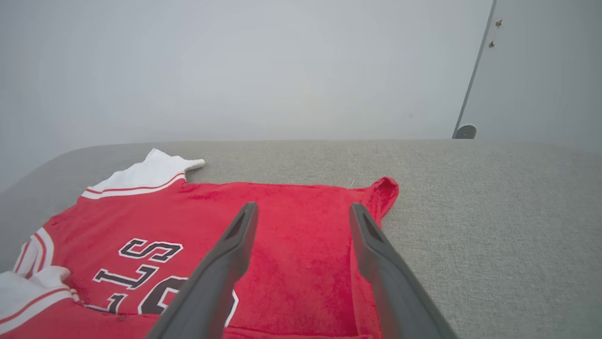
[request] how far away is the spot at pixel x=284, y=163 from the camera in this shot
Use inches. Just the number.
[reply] 13.8
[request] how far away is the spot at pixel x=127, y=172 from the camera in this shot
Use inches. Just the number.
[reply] 14.7
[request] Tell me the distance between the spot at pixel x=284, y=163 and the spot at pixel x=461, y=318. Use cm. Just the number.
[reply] 26.1
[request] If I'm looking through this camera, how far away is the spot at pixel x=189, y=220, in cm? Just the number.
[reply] 27.5
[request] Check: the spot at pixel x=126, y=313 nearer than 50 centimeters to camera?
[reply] yep
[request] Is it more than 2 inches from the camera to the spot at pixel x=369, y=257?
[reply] yep
